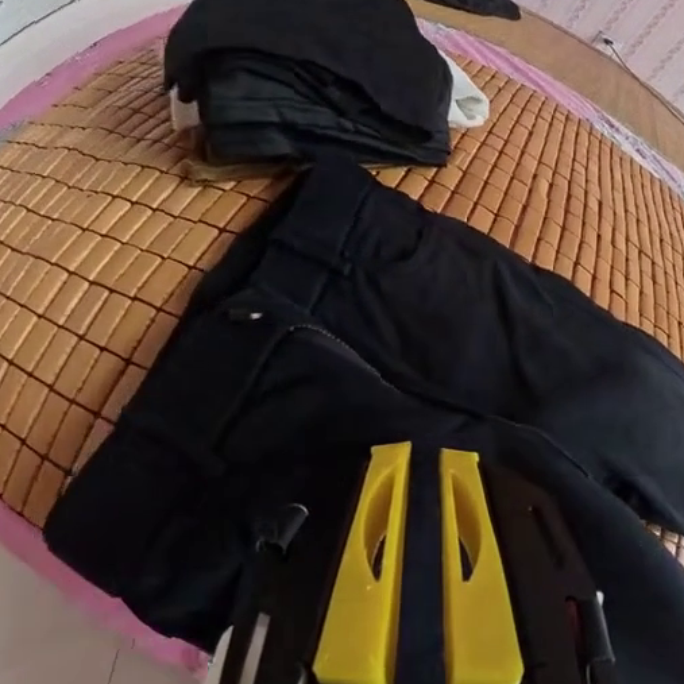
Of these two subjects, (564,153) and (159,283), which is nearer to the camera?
(159,283)

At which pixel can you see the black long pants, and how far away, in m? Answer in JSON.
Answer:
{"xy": [476, 352], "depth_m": 0.276}

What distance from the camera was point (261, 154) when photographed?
32.2 cm

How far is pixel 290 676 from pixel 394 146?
398 millimetres

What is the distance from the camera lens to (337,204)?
0.311 m

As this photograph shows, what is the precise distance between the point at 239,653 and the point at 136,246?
32.7 cm

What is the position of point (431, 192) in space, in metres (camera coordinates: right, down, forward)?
(0.085, -0.159, 0.382)

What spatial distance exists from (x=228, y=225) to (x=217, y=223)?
1.0cm

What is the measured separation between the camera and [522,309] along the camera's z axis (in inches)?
11.81

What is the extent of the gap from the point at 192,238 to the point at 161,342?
97 millimetres

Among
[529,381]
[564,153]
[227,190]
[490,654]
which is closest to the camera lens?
[490,654]

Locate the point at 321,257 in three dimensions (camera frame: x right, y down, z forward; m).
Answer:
(-0.016, -0.062, 0.283)

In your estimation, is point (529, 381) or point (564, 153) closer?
point (529, 381)

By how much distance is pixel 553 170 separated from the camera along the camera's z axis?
46.9 centimetres

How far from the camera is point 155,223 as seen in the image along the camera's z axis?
1.051ft

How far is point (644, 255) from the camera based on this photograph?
42.7 centimetres

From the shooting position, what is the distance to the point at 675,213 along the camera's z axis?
0.534 metres

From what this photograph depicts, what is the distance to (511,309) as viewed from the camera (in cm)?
29.6
